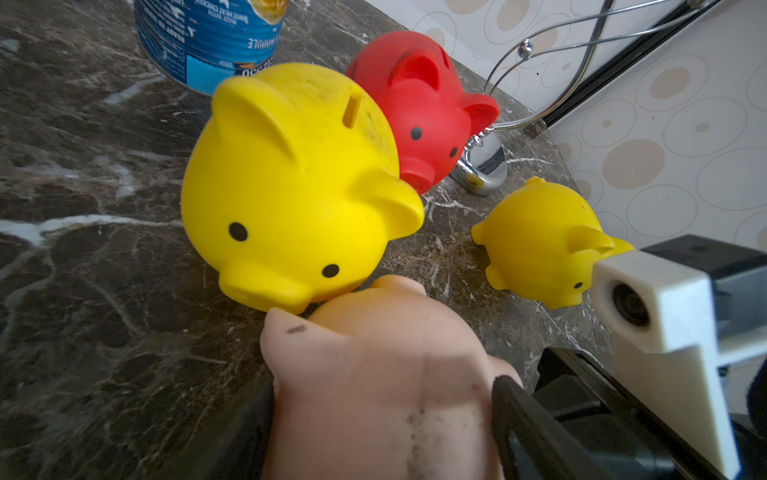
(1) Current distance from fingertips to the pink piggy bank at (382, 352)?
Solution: Approximately 1.6 cm.
